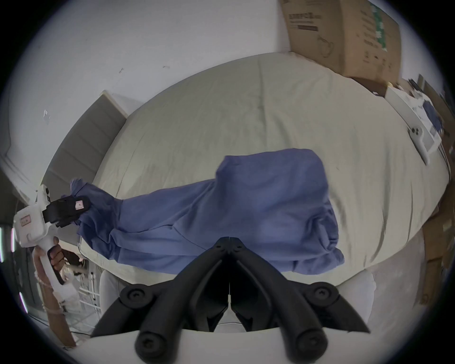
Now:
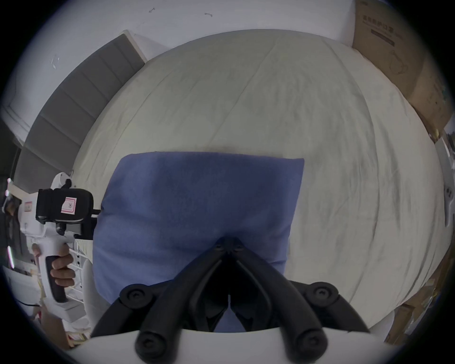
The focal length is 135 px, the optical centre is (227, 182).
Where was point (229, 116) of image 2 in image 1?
[176, 157]
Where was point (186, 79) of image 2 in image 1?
[155, 135]
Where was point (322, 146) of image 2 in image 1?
[221, 157]
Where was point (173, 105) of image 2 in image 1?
[150, 156]
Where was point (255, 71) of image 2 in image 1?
[193, 120]
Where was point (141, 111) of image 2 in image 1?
[131, 162]
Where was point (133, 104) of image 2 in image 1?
[125, 157]
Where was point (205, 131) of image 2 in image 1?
[165, 168]
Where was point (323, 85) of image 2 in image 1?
[234, 112]
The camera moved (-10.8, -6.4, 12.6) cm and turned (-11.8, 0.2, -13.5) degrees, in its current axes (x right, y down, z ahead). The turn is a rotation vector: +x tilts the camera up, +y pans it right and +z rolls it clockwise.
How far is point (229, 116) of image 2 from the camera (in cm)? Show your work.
Match in image 1: (176, 157)
Lens distortion: too large to triangulate
Estimated depth ≈ 17.5 cm
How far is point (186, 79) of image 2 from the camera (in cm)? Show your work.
Match in image 1: (155, 135)
Lens distortion: too large to triangulate
Estimated depth ≈ 25.4 cm
